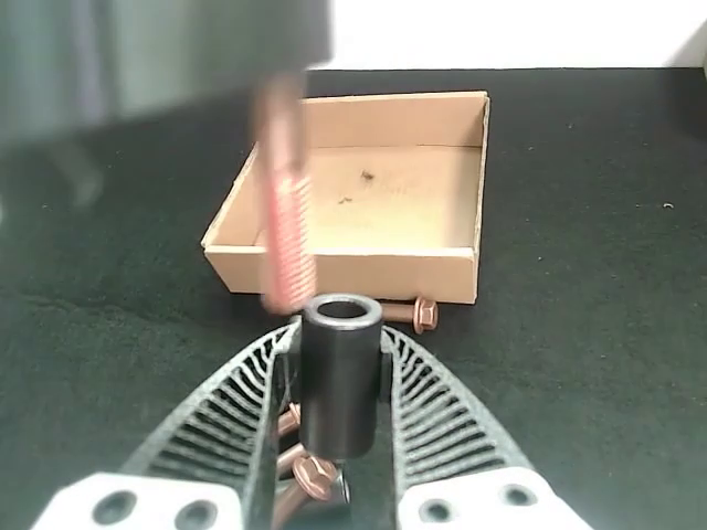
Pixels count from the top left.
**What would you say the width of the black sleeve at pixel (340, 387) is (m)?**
0.019 meters

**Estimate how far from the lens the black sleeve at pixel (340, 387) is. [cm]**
11.6 centimeters

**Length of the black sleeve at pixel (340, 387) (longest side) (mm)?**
40 millimeters

